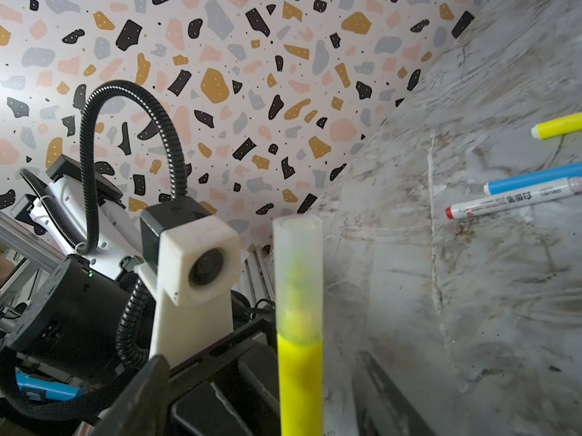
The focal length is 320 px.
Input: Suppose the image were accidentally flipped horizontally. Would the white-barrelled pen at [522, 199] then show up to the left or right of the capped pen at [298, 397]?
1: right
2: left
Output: 2: left
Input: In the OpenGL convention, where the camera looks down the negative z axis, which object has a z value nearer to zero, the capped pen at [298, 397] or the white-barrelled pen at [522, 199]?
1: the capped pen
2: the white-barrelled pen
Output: 1: the capped pen
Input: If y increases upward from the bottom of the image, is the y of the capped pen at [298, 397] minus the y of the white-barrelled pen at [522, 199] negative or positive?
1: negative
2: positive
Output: 1: negative
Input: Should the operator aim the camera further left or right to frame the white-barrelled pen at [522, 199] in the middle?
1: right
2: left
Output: 1: right
